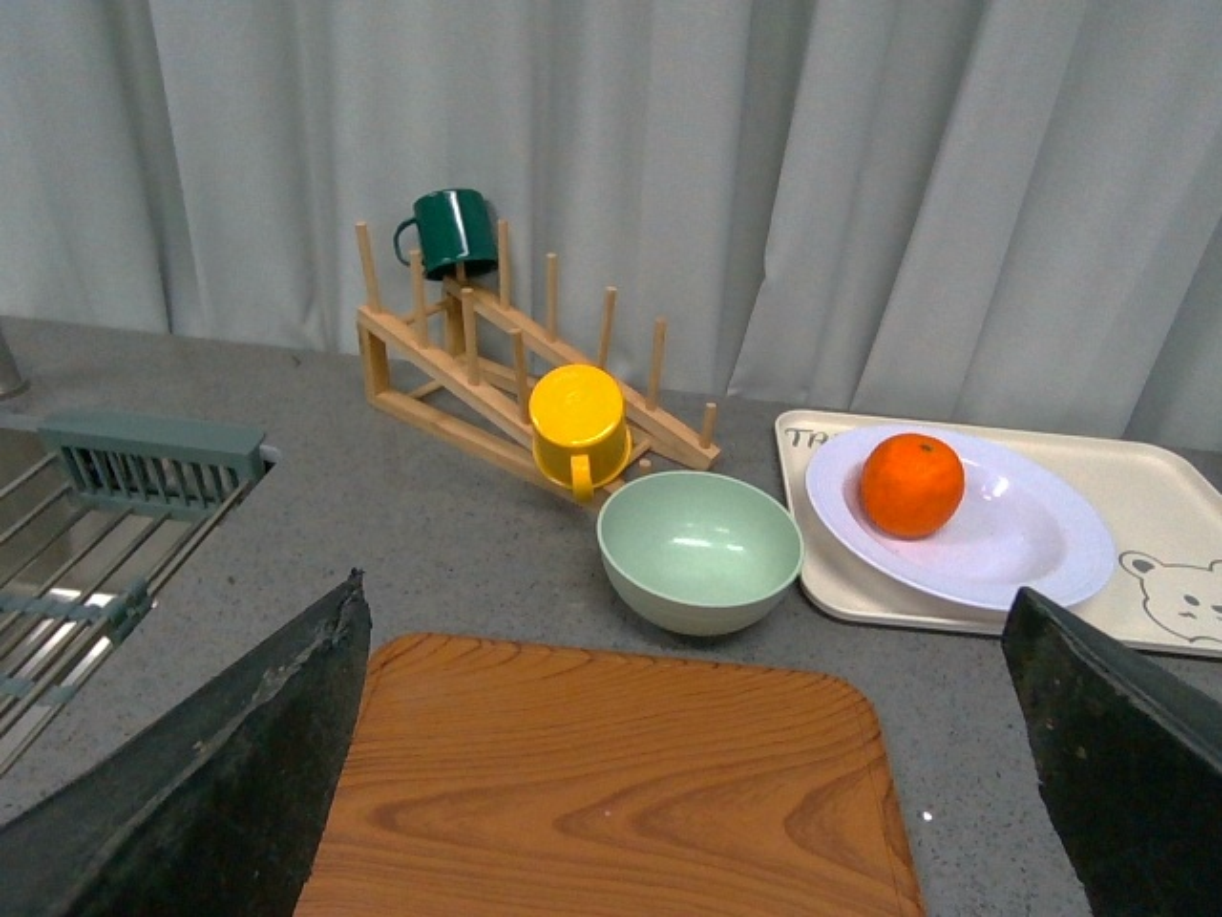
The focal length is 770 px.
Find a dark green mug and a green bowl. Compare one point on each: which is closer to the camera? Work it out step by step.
Dark green mug: pixel (451, 218), depth: about 67.3 cm
Green bowl: pixel (701, 553), depth: about 55.2 cm
Depths: 55.2 < 67.3
Closer: green bowl
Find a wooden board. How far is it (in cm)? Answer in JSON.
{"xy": [524, 778], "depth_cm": 39.3}
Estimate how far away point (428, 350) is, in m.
0.65
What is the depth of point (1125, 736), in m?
0.08
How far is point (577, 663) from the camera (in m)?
0.46
